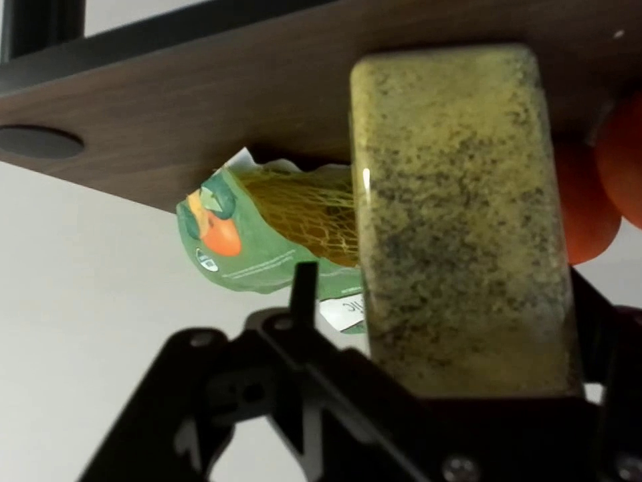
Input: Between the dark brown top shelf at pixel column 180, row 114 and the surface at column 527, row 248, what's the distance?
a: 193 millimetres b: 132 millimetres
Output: b
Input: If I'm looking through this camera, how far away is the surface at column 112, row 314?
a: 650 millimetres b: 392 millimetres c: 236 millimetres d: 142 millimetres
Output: a
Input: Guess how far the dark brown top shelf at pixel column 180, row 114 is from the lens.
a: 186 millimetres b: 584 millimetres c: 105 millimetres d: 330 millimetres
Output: a
